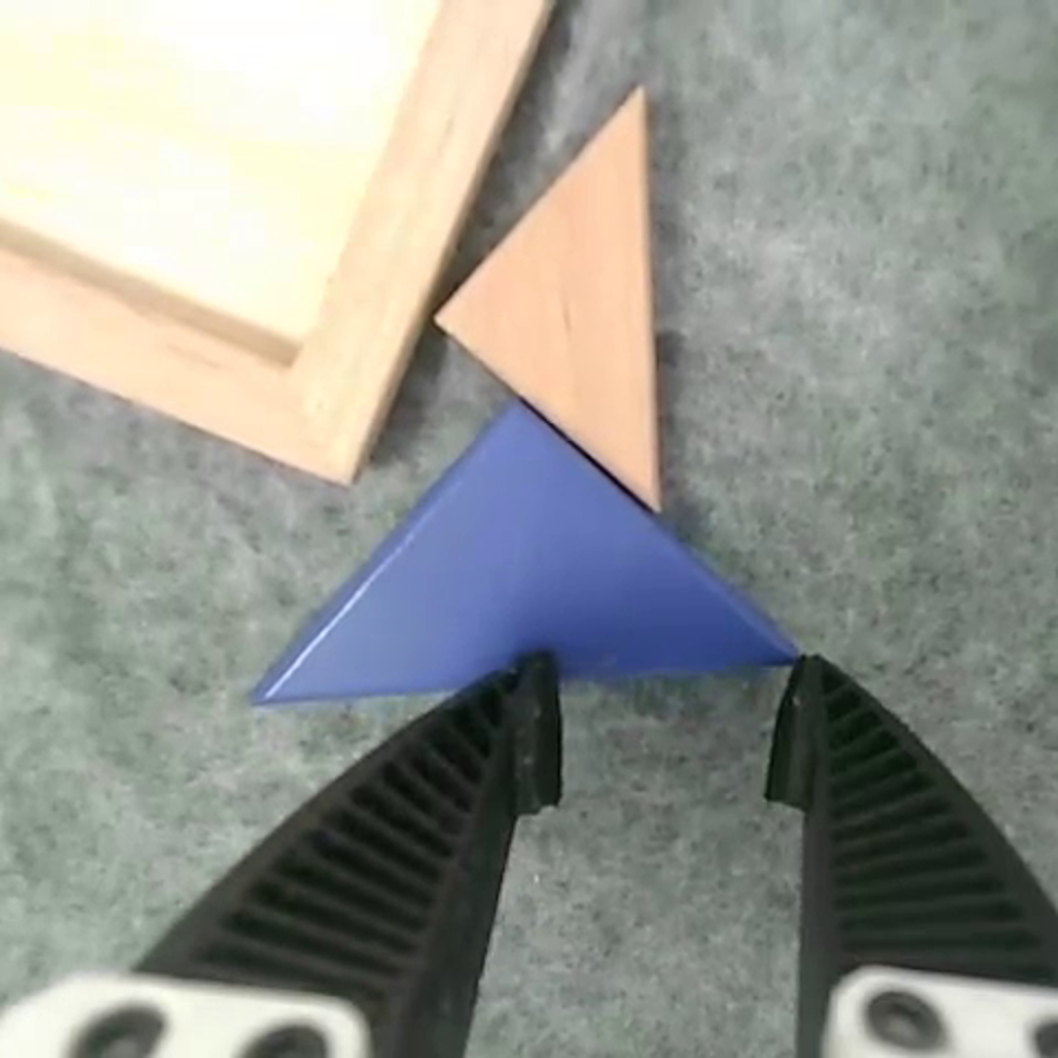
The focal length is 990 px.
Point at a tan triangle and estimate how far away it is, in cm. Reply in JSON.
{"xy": [574, 309], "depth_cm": 11.2}
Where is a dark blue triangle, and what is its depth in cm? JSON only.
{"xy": [538, 587], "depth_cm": 11.5}
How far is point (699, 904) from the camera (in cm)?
13.4
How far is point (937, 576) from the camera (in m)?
0.131
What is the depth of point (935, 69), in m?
0.122
